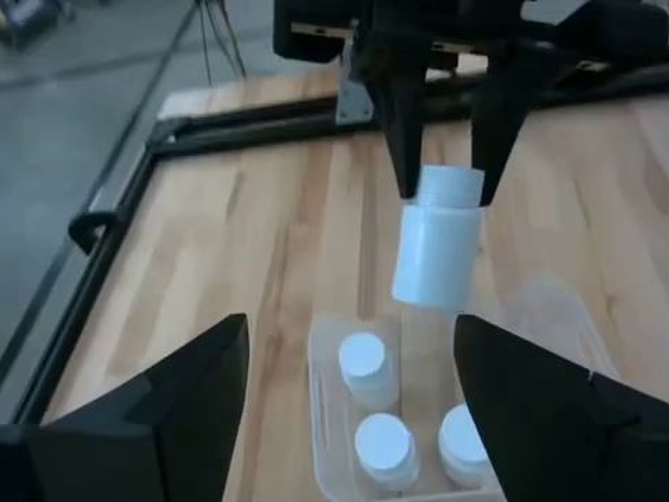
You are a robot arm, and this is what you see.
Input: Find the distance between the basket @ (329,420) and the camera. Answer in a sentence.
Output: In this image, the depth of the basket @ (329,420) is roughly 388 mm.
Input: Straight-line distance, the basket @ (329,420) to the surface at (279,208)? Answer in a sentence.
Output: A straight line from the basket @ (329,420) to the surface at (279,208) would be 274 mm long.
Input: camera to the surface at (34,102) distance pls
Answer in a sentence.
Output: Seen from the camera, the surface at (34,102) lies at a depth of 2709 mm.
